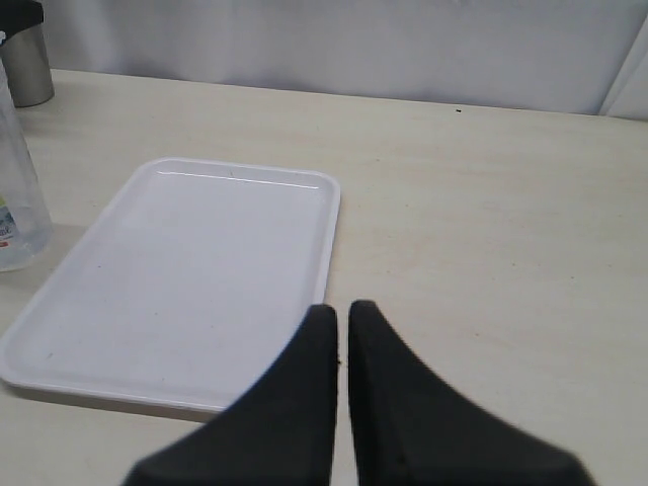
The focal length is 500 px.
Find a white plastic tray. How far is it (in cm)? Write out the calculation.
Location: (192, 280)
Opposite edges: (60, 265), (322, 300)
Size in pixels = sqrt((322 - 60)^2 + (300 - 265)^2) = 264 px
Physical size: about 20.7 cm
Distance from the camera = focal length * physical size / size in pixels = 500 * 20.7 / 264 = 39.2 cm
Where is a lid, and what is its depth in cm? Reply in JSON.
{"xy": [23, 17], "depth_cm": 54.7}
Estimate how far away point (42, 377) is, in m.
0.320
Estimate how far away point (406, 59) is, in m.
0.657
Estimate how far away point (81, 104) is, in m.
0.639
